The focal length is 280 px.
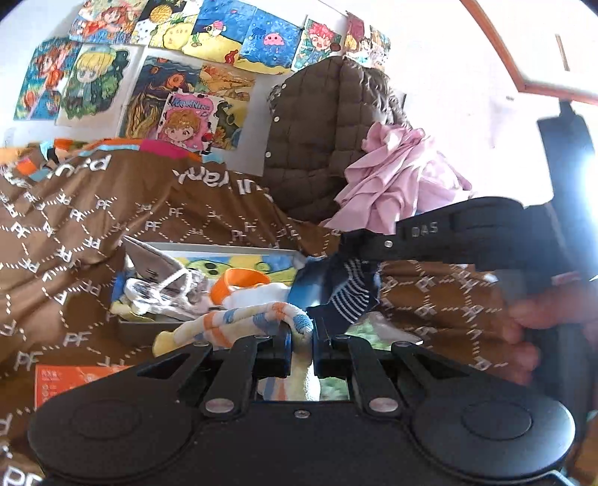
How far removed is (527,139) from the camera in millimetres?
2034

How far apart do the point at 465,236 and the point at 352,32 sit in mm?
1659

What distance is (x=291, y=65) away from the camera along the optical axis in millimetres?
1142

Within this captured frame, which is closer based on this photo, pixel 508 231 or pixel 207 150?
pixel 508 231

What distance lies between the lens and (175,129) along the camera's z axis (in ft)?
3.271

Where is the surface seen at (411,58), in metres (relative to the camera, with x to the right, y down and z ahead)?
(0.766, -1.411, 1.488)

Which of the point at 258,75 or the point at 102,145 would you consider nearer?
the point at 102,145

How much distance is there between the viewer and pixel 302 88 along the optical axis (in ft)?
2.930

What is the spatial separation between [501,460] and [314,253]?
24.23 inches

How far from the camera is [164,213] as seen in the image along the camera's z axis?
1.892 ft

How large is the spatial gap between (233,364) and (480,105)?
314.1 centimetres

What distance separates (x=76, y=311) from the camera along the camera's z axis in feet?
0.877

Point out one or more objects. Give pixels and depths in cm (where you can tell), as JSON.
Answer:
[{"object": "orange box", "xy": [71, 378]}, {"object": "navy sock", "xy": [342, 295]}, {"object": "pastel striped sock", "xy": [239, 323]}, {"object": "tray", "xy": [150, 329], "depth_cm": 28.0}]

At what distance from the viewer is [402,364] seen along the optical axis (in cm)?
8.2

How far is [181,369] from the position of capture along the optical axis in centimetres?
7.5

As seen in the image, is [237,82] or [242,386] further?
[237,82]

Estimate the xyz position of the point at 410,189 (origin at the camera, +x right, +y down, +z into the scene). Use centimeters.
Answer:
(27.4, -17.6, 65.9)

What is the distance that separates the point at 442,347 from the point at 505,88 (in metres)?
2.980
